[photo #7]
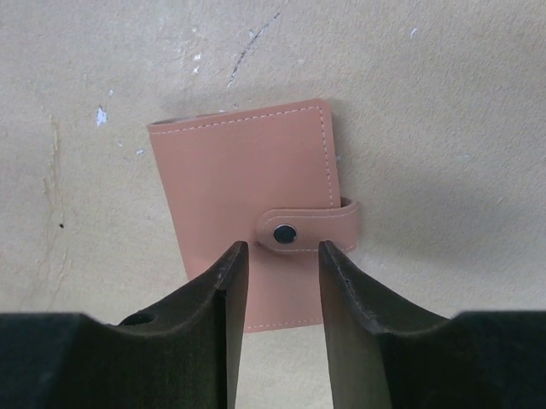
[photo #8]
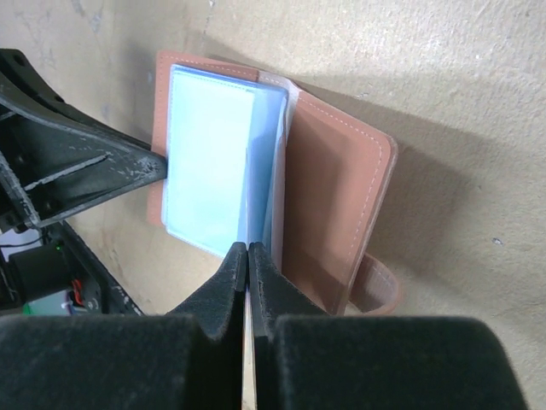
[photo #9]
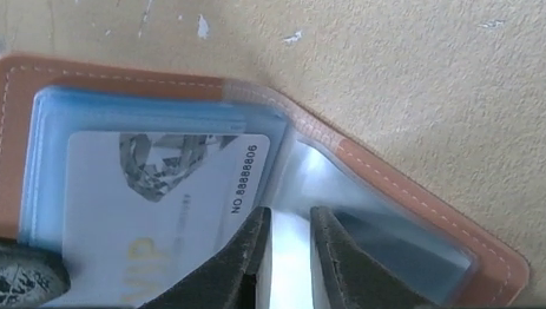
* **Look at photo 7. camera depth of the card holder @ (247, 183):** 15.4 centimeters
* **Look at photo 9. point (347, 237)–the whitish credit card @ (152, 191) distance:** 5.4 centimeters
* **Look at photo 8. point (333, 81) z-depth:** 15.6 centimeters
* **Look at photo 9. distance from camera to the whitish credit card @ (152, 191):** 13.7 centimeters
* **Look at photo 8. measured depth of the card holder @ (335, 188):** 14.8 centimeters
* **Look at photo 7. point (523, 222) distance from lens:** 16.1 centimeters
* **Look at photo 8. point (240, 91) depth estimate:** 16.8 centimeters
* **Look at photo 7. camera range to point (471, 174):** 15.7 centimeters
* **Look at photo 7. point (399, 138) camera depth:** 15.6 centimeters
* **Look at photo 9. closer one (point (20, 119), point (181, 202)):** Point (20, 119)
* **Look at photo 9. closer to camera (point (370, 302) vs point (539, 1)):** Point (370, 302)
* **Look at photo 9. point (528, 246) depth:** 11.7 centimeters
